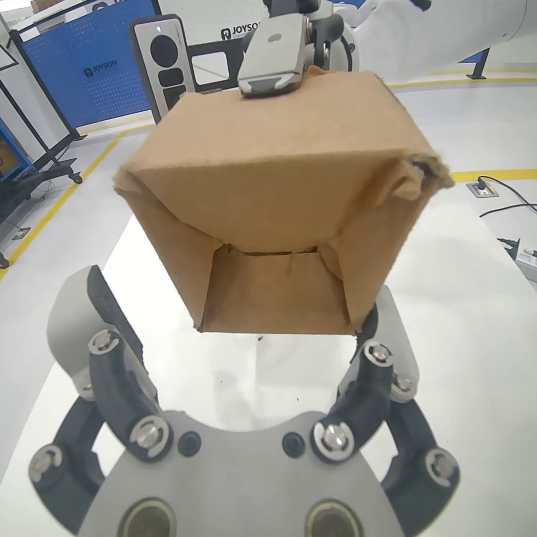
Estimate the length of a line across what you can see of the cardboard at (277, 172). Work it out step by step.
True span ≈ 9.7 cm
Edge pixels: (230, 91), (363, 319)
Apparent span = √((363 − 230)² + (319 − 91)²) = 264 px
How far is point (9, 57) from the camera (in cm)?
172.1
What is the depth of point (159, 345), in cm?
29.5
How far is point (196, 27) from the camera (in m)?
1.964
